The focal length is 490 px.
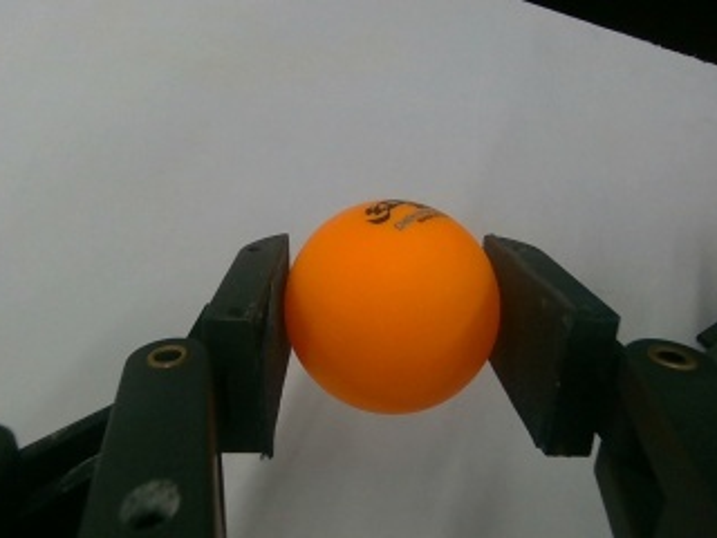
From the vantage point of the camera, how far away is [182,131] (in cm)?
18.6

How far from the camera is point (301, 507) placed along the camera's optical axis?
127mm

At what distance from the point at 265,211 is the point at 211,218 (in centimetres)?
1.9

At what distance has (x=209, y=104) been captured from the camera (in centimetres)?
19.6

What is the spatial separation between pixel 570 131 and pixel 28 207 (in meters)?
0.219

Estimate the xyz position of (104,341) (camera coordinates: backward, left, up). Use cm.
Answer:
(-14.0, 7.5, -2.2)

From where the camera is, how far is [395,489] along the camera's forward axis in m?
0.133

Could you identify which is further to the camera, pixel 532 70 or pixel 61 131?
pixel 532 70

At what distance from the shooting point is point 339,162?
0.190 meters

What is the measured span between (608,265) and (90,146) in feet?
0.649

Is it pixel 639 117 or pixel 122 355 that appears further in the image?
pixel 639 117

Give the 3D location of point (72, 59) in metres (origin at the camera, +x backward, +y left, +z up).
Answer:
(-0.198, 0.120, 0.088)

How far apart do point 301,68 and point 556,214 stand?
12.5cm

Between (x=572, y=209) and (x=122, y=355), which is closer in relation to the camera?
(x=122, y=355)

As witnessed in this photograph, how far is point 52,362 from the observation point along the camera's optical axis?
0.135 metres

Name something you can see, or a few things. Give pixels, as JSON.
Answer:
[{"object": "orange ball", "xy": [393, 305]}]

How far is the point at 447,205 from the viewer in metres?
0.187

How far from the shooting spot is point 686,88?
0.250 metres
